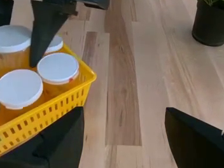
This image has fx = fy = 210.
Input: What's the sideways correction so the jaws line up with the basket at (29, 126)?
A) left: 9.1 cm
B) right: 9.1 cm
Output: A) left: 9.1 cm
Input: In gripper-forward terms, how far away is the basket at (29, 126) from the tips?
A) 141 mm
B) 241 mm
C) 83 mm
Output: C) 83 mm
